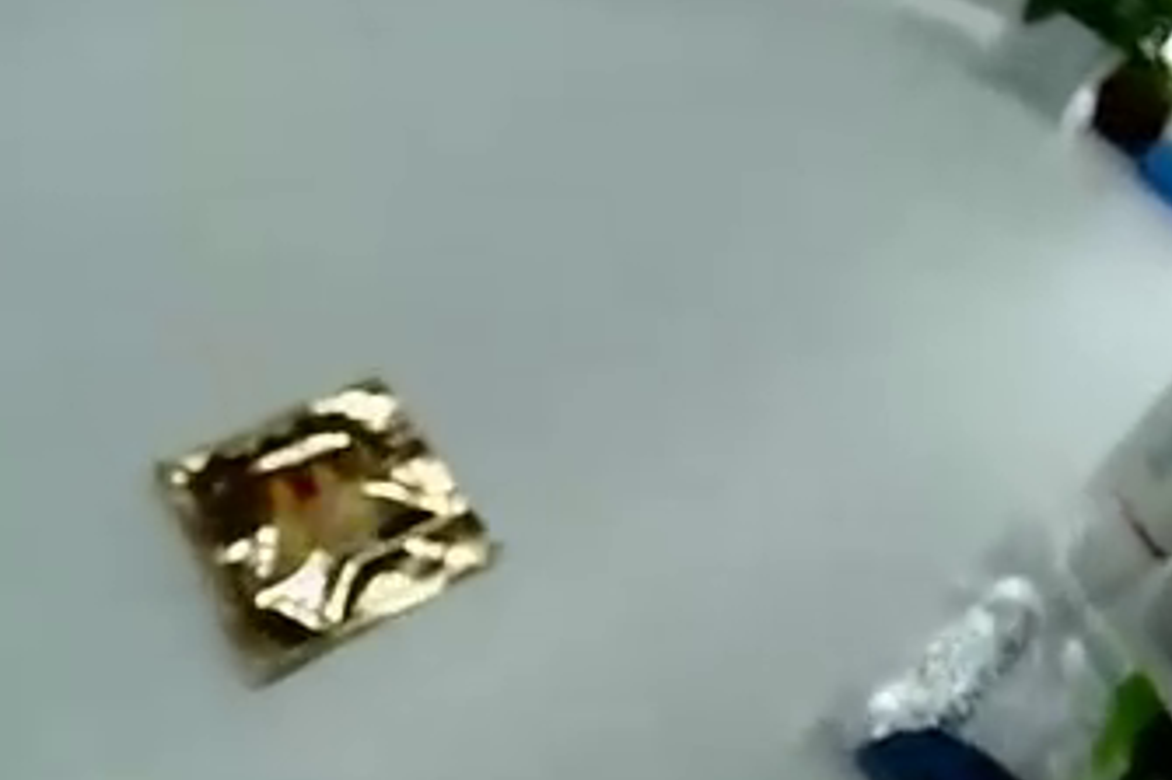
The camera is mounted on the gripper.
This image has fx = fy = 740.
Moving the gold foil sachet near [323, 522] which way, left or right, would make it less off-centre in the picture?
right
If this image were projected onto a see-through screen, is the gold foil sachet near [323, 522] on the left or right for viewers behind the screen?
right
